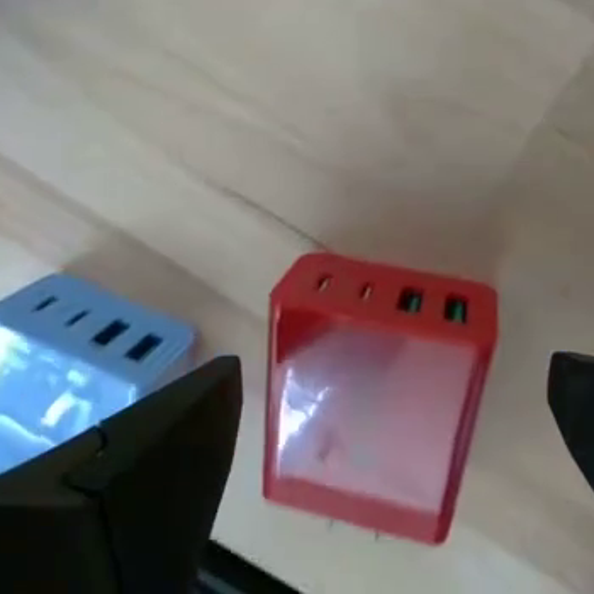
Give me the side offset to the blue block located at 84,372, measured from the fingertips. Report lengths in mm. Should be 74 millimeters to the left.
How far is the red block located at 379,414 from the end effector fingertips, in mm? My estimate: 10 millimeters.
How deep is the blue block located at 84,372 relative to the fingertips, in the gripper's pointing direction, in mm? Something like 19 millimeters.
